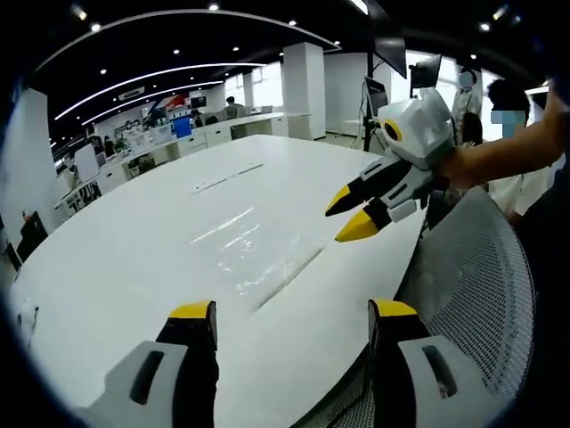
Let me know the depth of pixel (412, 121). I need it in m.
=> 0.135m.
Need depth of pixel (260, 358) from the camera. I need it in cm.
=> 17.0cm.
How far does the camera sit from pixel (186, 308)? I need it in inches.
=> 3.3in.
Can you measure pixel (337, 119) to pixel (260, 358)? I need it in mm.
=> 5700mm.
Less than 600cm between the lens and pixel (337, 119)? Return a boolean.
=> True
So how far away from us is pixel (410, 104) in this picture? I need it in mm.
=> 136mm.
